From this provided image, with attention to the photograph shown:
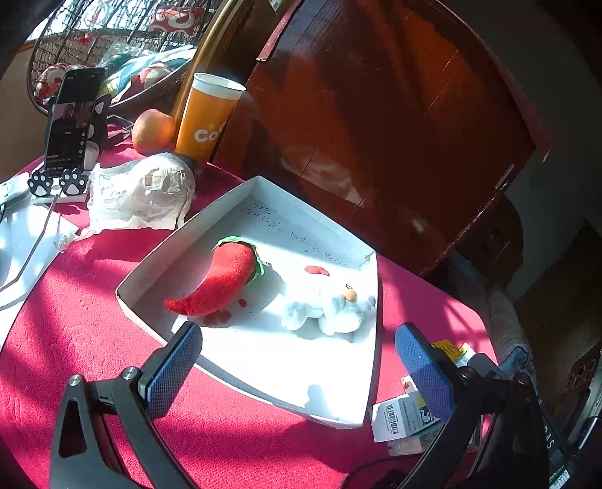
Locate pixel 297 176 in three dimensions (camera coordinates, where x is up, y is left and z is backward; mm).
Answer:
(145, 2, -412)

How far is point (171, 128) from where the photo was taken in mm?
315

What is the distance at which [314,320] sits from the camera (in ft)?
0.92

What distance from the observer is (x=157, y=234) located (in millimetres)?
246

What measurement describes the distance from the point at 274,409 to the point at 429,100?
19.26 inches

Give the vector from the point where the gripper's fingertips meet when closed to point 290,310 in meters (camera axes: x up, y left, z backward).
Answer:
(-0.023, 0.008, -0.101)

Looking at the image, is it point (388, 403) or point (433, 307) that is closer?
point (388, 403)

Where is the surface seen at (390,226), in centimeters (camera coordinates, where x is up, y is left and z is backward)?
(5.8, -19.0, -45.3)

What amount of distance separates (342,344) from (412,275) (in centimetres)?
32.0

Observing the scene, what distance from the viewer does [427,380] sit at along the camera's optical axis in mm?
72

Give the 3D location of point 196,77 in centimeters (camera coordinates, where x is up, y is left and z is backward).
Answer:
(24.8, 14.3, -23.1)

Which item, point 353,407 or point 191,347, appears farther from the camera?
point 353,407

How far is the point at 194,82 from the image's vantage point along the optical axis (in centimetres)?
23.8

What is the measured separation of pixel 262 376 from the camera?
202 mm

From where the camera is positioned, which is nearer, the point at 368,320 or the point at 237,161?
the point at 368,320

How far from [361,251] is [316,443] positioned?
315mm

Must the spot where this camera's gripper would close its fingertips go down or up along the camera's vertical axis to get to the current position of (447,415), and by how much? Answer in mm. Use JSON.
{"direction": "down", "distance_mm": 21}

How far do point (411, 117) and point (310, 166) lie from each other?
206 mm

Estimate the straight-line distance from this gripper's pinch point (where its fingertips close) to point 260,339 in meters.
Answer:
0.12

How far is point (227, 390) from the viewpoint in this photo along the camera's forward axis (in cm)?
17.8

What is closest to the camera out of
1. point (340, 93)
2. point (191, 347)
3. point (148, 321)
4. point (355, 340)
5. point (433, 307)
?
point (191, 347)

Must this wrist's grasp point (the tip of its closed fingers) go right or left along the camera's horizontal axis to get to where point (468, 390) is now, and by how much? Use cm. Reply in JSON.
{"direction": "right", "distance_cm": 6.0}

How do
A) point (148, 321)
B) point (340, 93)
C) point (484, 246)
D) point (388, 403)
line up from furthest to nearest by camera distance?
point (484, 246)
point (340, 93)
point (388, 403)
point (148, 321)

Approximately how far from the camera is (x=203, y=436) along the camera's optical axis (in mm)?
137

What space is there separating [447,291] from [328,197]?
1258mm

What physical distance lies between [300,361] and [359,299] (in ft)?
0.32

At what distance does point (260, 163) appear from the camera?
0.40 meters
